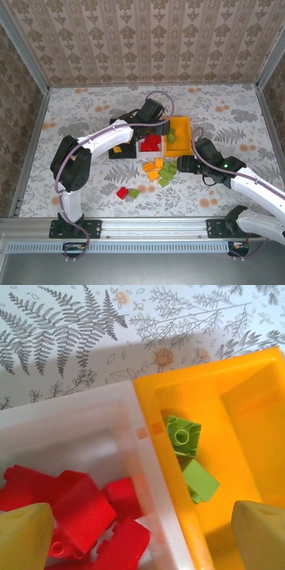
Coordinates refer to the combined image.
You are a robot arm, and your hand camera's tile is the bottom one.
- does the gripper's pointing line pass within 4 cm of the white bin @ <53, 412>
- no
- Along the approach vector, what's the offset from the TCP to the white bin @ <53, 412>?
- approx. 0.054 m
